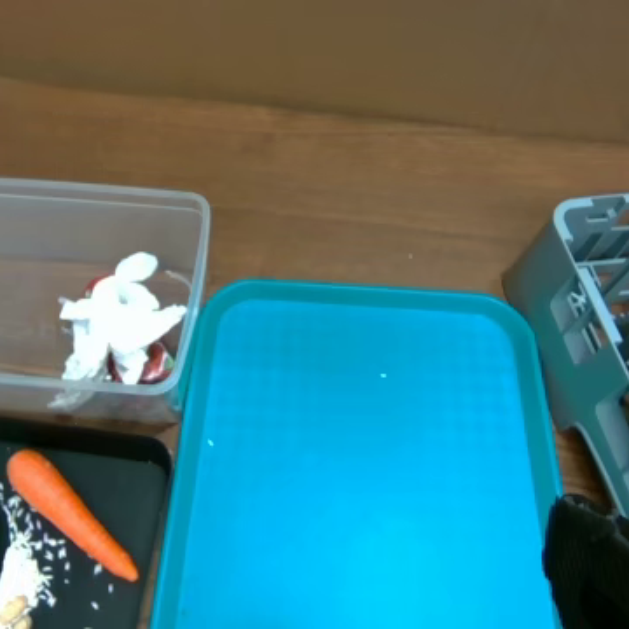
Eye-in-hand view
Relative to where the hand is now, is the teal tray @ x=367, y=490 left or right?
Right
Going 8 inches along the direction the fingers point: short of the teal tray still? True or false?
True
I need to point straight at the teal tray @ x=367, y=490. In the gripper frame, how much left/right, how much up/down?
2.8 inches right; 9.9 inches down
